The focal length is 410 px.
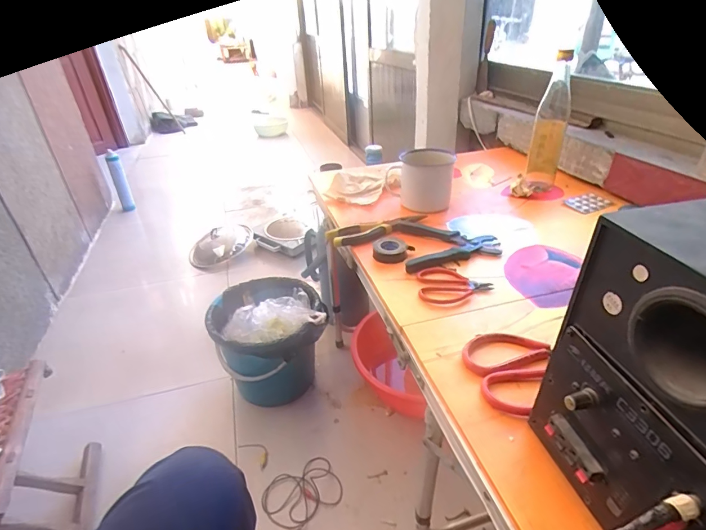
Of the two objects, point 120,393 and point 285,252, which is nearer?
point 120,393

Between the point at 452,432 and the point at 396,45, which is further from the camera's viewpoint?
the point at 396,45

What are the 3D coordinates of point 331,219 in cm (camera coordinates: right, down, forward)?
(-4.1, -9.0, 80.1)

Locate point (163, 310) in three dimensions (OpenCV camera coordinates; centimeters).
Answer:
(-74.0, 17.9, 159.5)

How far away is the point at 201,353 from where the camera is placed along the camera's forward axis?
1.51m

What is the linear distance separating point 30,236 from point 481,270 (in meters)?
1.60

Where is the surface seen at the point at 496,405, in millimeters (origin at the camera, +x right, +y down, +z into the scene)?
(142, 139, 404)

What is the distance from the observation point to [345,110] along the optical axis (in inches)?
81.29

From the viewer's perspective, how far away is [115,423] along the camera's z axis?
1.03m

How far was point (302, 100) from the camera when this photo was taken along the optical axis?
2.54m

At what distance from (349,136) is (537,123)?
1625mm

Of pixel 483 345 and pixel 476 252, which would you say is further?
pixel 476 252

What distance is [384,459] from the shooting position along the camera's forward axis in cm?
94.1

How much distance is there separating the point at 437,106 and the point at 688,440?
3.454ft

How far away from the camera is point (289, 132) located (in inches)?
98.76

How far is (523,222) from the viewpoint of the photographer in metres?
0.73

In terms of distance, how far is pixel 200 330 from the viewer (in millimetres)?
1566

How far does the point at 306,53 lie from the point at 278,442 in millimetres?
1587

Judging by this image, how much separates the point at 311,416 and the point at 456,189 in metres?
0.66

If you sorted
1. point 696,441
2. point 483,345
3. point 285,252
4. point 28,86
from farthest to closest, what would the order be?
1. point 28,86
2. point 285,252
3. point 483,345
4. point 696,441

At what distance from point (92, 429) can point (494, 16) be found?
56.02 inches

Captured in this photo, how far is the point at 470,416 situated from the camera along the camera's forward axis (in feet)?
1.31

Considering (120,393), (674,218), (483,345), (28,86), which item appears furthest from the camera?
(28,86)
